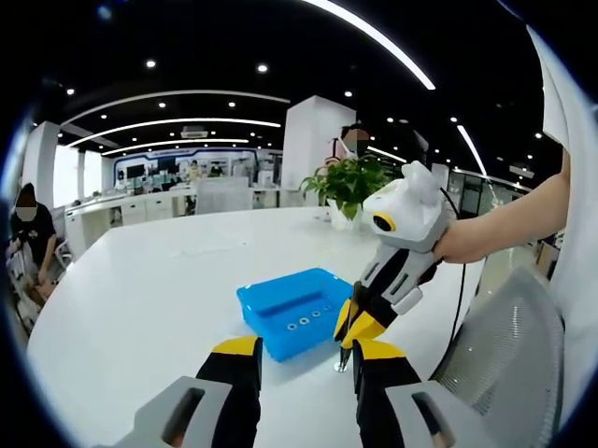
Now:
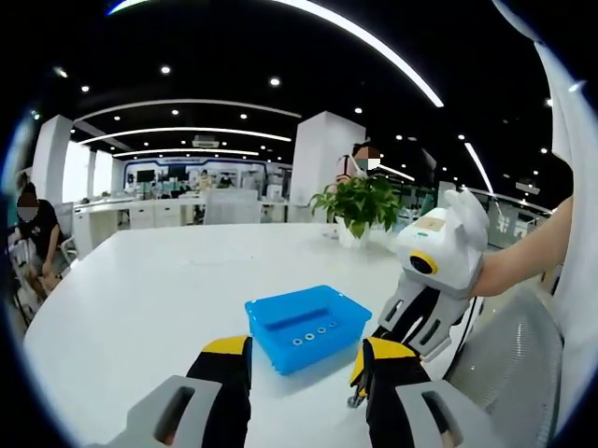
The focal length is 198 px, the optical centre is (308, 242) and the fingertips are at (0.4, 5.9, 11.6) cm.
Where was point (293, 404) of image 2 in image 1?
[292, 391]
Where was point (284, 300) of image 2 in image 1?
[277, 284]
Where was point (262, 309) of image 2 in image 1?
[254, 295]
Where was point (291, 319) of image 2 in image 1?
[284, 304]
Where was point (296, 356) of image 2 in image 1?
[291, 341]
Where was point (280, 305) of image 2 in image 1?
[273, 290]
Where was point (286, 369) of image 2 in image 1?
[281, 355]
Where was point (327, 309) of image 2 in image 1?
[321, 292]
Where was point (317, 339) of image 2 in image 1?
[311, 323]
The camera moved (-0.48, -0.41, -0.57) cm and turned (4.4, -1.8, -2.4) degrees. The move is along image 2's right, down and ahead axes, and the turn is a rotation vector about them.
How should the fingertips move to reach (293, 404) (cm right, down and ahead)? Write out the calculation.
Same point in image 1: (292, 391)
Lens distortion: too large to triangulate
Depth by eye ≈ 17.1 cm
Right of the camera ≈ -1.7 cm
Down from the camera ≈ 18.8 cm
From the fingertips = (right, down, depth) - fingertips = (-1.7, 18.8, 17.1) - (0.4, 5.9, 11.6) = (-2.1, 12.9, 5.5) cm
Would the fingertips close on that exact spot? no
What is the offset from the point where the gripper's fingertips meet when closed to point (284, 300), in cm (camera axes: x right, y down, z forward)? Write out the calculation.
Same point in image 1: (277, 284)
Lens distortion: small
With the camera's turn undone = (277, 284) rotated by (-4.4, 1.8, 2.4) degrees = (281, 299)
Parallax in x = 281 - 284 = -3 px, too small to triangulate
Depth by eye ≈ 32.0 cm
Right of the camera ≈ -4.0 cm
Down from the camera ≈ 9.7 cm
From the fingertips = (right, down, depth) - fingertips = (-4.0, 9.7, 32.0) - (0.4, 5.9, 11.6) = (-4.4, 3.8, 20.4) cm
Would the fingertips close on that exact spot? no
